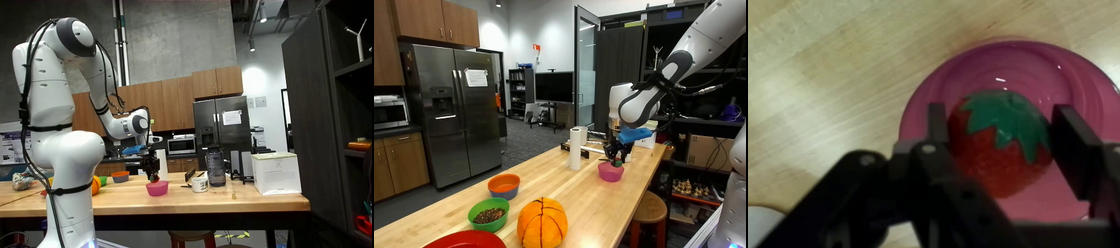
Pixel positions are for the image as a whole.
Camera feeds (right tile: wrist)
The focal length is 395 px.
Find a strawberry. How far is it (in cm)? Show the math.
Position in the image: (995, 159)
Endpoints: (957, 102), (1041, 174)
Size in the image = sqrt((1041 - 957)^2 + (174 - 102)^2) = 111 px
Real size ≈ 4.3 cm
Distance from the camera = focal length * real size / size in the image = 395 * 4.3 / 111 = 15.3 cm
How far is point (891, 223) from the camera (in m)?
0.118
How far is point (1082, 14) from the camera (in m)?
0.219
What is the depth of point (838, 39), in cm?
23.7
